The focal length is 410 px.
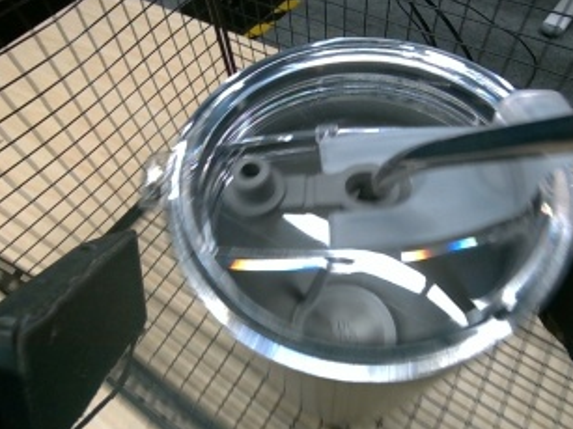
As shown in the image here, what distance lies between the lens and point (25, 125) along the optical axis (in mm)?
374

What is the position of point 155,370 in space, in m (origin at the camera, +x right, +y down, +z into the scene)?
(-0.076, 0.092, 0.241)

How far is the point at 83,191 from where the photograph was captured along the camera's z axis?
0.318m

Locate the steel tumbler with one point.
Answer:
[357,263]

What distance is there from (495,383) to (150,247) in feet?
0.756

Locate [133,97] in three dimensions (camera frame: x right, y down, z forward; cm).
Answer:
(-13.7, -10.5, 37.0)

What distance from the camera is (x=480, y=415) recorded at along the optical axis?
0.209 meters

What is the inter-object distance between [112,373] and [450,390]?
0.633 feet

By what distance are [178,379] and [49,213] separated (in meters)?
0.166

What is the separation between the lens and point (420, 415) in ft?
0.696

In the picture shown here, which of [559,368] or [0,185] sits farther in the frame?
[0,185]

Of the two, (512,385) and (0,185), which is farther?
(0,185)

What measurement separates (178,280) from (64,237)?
0.096 meters

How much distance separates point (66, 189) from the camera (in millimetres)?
323

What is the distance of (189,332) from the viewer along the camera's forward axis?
0.250 metres

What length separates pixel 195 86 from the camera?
0.368 metres

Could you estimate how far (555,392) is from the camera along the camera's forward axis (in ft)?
0.692
